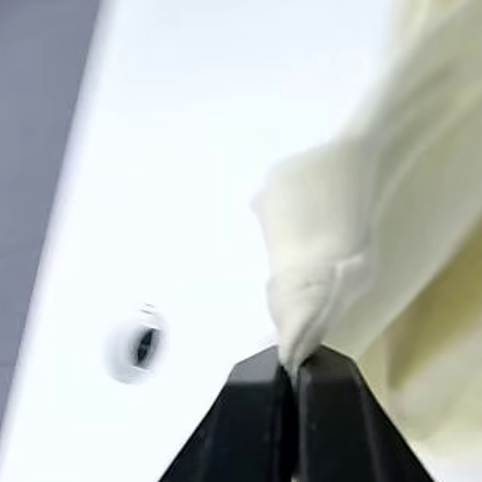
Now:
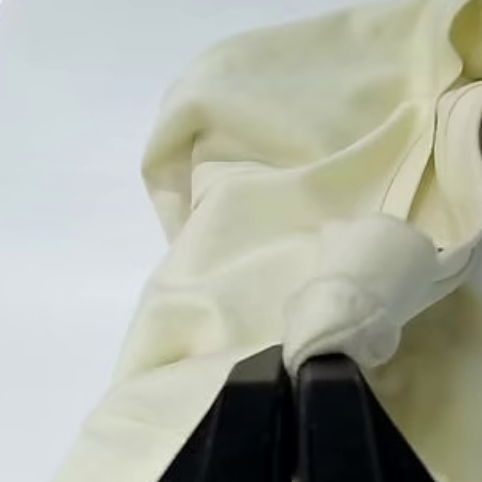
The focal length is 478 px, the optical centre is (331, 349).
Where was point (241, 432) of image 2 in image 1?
on the gripper
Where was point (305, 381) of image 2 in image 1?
on the gripper
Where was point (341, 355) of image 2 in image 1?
on the gripper
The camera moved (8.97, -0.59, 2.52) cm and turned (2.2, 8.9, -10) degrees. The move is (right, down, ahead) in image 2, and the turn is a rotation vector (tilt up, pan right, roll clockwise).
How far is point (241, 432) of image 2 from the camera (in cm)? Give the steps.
Same point in image 1: it moves with the camera, so can't triangulate
Depth by eye ≈ 6.7 cm
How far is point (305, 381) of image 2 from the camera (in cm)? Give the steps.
Same point in image 1: it moves with the camera, so can't triangulate
Depth by eye ≈ 7.5 cm
